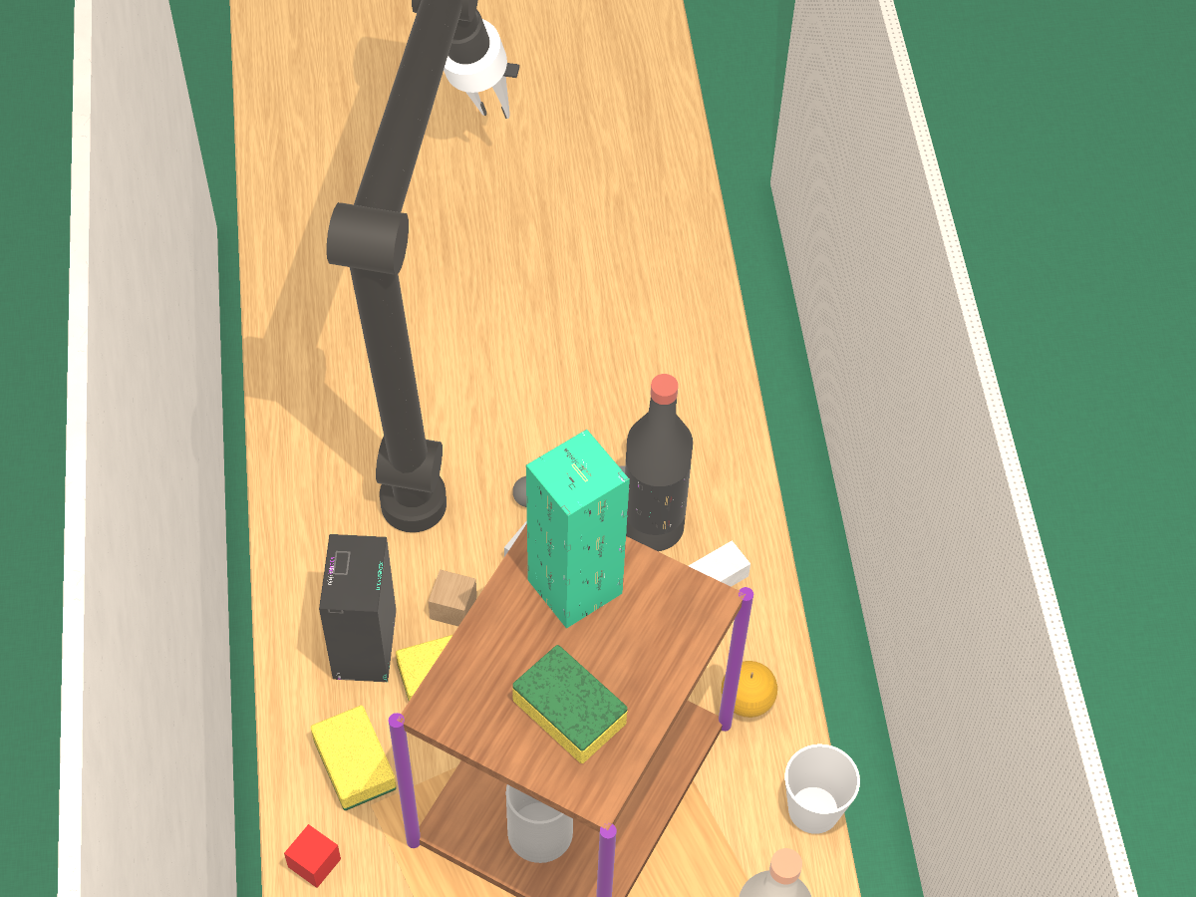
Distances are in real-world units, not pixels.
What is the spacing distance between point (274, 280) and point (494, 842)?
84.5 centimetres

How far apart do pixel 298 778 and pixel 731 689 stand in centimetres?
49.9

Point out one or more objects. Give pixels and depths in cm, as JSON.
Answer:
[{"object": "cube", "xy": [451, 597], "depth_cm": 243.0}, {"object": "box", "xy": [576, 527], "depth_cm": 194.9}]

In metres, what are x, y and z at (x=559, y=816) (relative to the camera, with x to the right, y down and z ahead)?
(-0.040, 0.389, 2.196)

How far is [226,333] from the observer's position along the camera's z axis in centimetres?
365.7

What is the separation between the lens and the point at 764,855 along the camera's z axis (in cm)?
231.2

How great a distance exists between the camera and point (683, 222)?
2.796 metres

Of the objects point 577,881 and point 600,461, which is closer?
point 600,461

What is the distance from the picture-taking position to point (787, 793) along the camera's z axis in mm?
2275

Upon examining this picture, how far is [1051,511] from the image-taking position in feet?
11.455

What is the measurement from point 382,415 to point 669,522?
0.378 meters

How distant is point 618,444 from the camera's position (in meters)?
2.603

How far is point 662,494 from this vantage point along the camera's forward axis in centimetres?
240.9

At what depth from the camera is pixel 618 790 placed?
201.3 centimetres

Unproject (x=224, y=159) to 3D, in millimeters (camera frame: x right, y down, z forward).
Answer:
(-694, -537, 3872)

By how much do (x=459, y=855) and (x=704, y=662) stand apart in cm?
40.0

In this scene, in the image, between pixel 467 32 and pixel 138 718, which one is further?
pixel 467 32

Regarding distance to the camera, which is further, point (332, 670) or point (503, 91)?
point (503, 91)
